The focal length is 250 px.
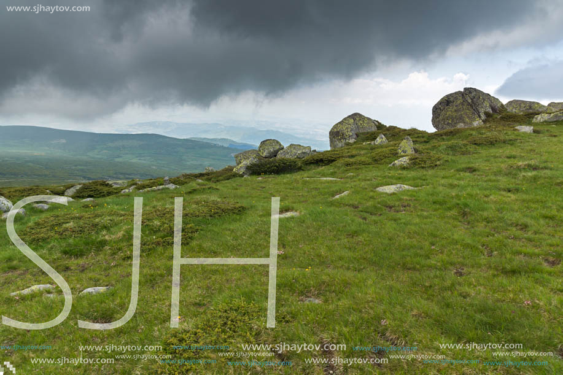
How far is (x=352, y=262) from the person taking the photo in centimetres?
990

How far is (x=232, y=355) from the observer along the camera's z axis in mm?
5211

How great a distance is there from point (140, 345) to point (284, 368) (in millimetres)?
3584

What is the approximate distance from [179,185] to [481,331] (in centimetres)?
3403

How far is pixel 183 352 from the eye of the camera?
5371 millimetres

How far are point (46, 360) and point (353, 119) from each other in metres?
62.7

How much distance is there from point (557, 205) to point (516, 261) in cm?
770

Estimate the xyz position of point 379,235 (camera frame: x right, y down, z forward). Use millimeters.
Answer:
(4710, 2325, 11836)

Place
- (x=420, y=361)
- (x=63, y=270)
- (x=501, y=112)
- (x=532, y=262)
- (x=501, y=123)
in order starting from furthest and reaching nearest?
1. (x=501, y=112)
2. (x=501, y=123)
3. (x=63, y=270)
4. (x=532, y=262)
5. (x=420, y=361)

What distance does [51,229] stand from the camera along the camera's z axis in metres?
14.2

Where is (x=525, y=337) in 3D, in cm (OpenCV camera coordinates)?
(509, 314, 515)

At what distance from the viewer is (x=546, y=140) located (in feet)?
95.9

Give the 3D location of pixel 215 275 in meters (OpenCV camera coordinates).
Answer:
(-2.52, 3.36, 9.39)

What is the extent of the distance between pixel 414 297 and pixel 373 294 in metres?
1.17

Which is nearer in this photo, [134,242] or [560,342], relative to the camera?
[560,342]

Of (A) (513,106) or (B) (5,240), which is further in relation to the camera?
(A) (513,106)

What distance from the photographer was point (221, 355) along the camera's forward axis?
17.2 feet

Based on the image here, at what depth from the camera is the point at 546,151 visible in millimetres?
24406

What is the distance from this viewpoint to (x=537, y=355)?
462cm

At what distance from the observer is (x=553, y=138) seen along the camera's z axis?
101ft

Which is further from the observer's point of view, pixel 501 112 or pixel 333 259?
pixel 501 112

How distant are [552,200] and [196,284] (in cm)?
1874

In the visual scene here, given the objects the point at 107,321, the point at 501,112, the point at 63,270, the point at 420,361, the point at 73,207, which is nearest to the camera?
the point at 420,361
